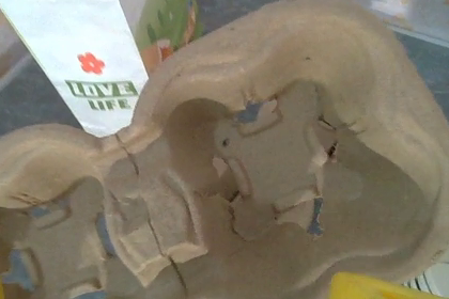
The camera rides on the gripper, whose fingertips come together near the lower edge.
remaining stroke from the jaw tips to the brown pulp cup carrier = 91 millimetres
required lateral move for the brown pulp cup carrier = Right
